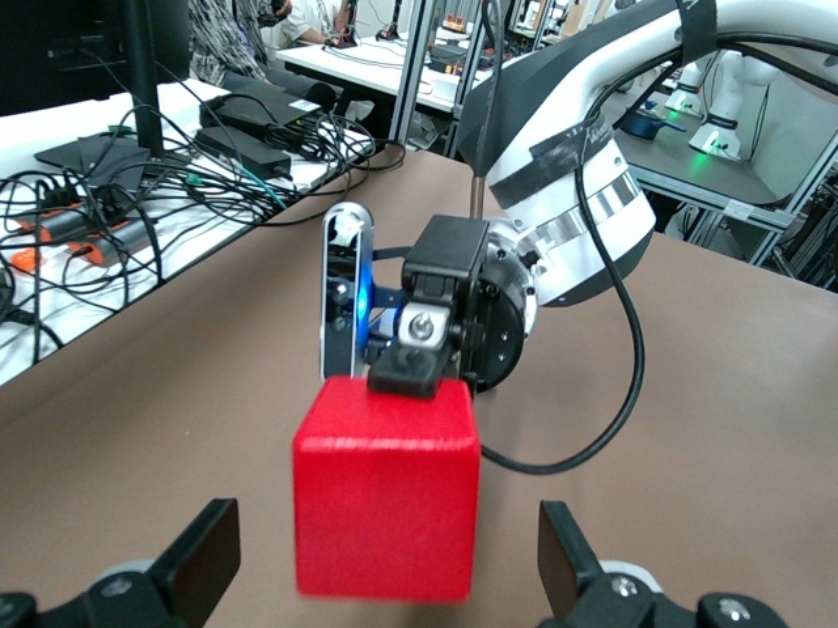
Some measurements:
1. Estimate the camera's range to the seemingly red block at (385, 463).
Its depth is about 178 mm.
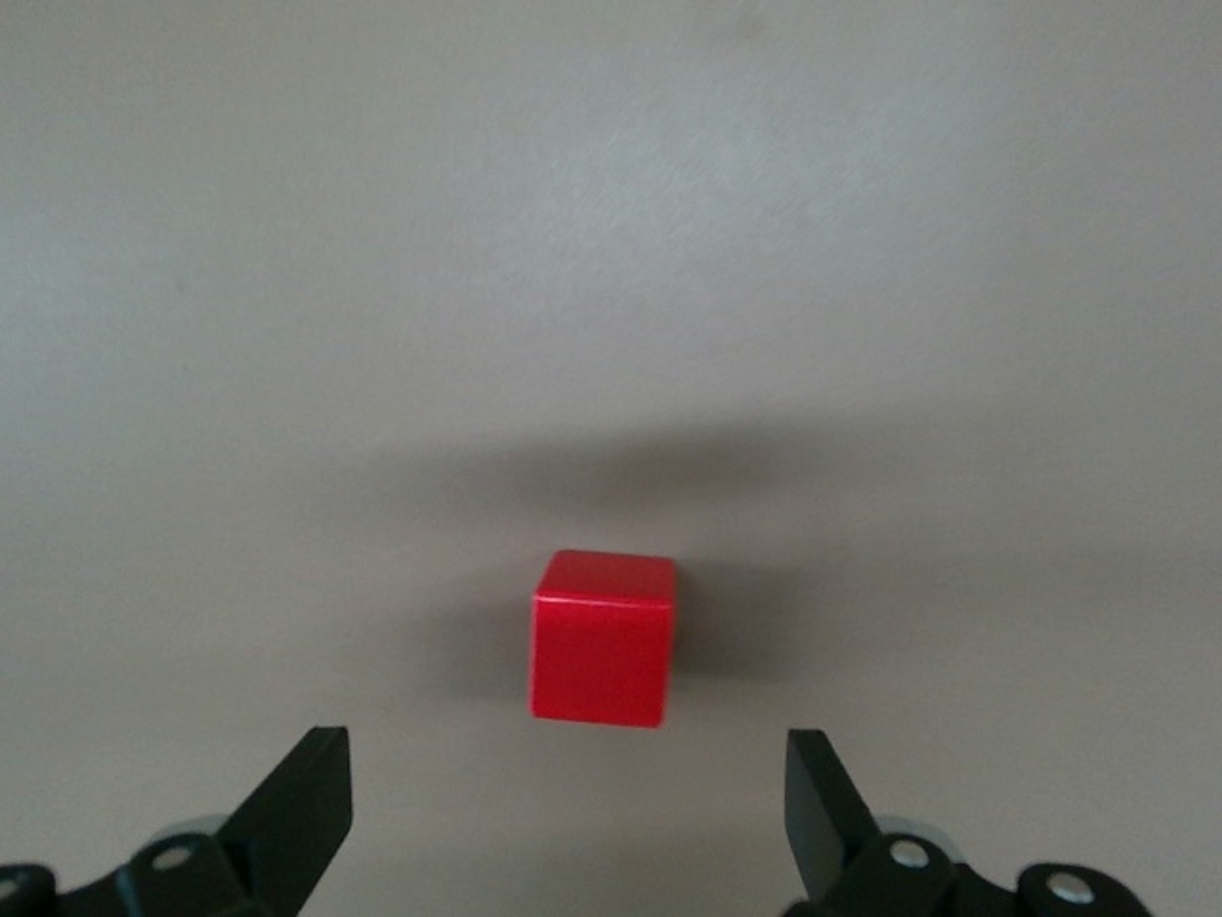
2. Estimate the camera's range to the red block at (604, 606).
Its depth is about 251 mm.
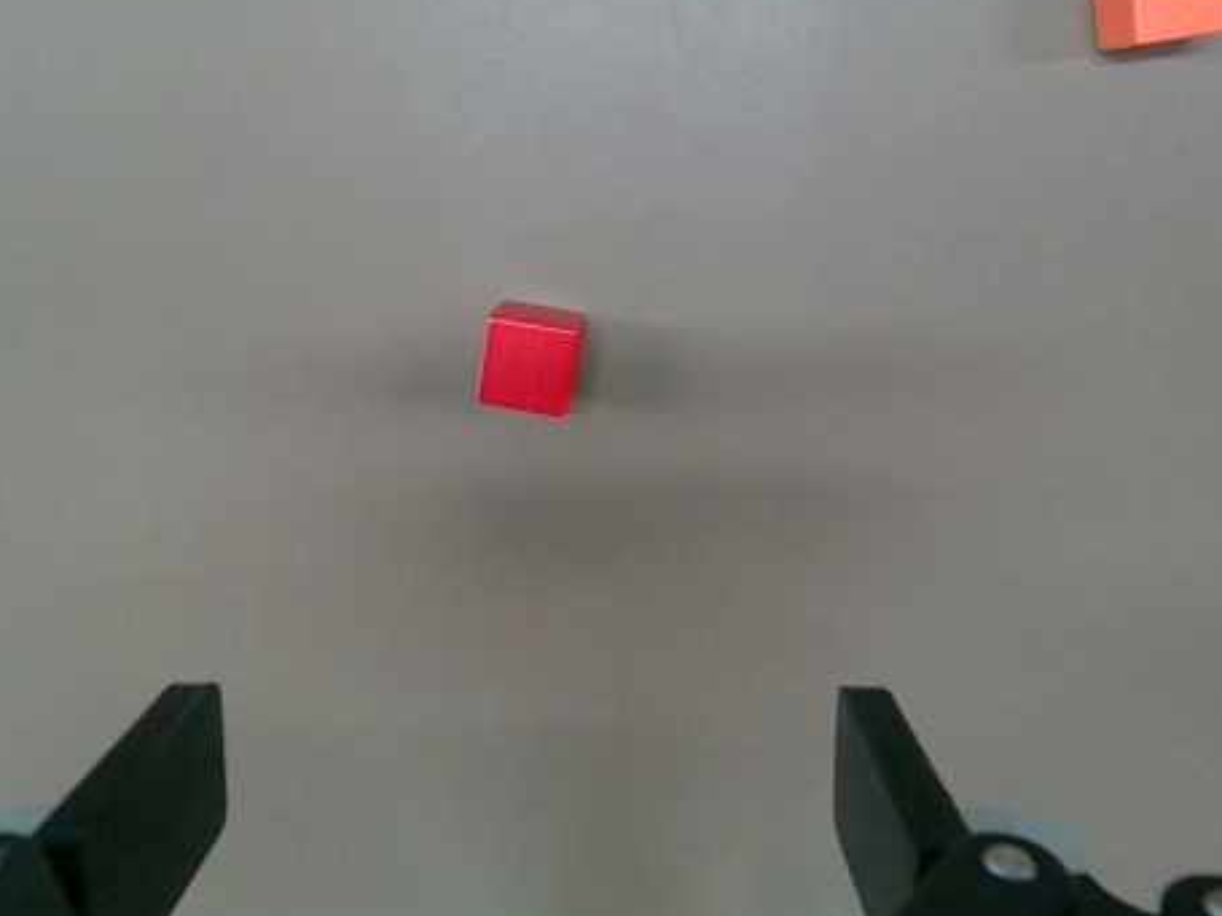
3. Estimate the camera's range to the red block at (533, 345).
Its depth is about 543 mm.
